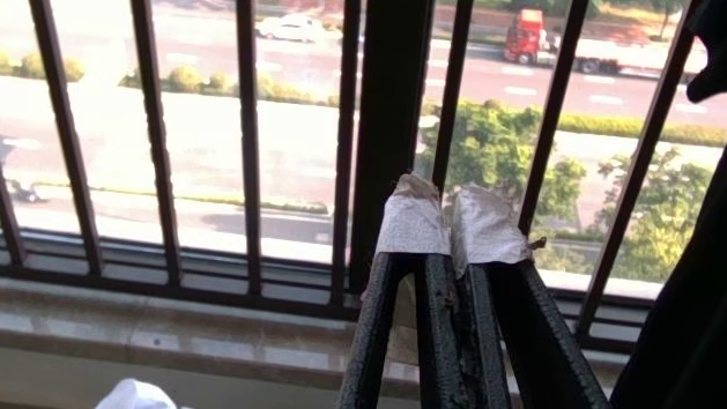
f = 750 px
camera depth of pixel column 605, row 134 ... 37.9 inches
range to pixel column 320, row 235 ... 45.7 inches
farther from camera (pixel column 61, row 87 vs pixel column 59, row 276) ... pixel column 59, row 276
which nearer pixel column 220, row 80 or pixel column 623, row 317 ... pixel column 220, row 80
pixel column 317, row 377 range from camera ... 44.3 inches
